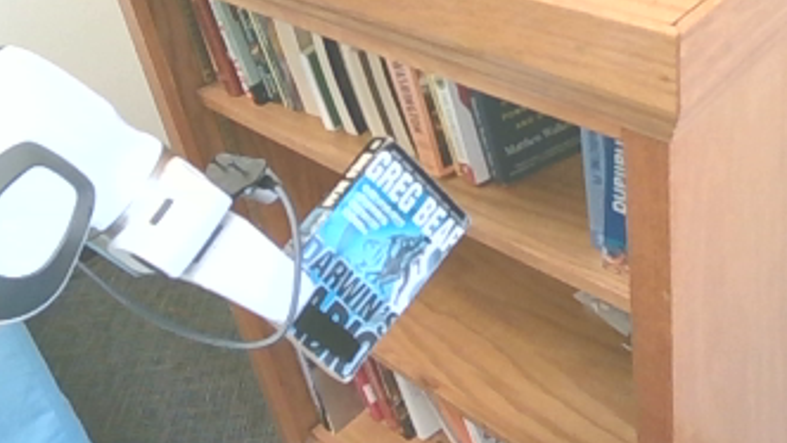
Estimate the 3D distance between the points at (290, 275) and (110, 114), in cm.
16.2
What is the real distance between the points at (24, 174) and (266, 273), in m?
0.16
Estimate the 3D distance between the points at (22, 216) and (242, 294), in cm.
14.3
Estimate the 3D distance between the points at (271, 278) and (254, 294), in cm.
1.5
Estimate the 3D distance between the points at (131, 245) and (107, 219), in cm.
2.3
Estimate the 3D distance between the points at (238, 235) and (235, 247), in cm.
0.8
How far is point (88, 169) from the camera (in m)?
0.61
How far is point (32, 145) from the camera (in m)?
0.57
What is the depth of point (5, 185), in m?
0.55
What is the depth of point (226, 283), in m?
0.61
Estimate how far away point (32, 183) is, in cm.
56.1
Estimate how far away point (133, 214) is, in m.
0.63
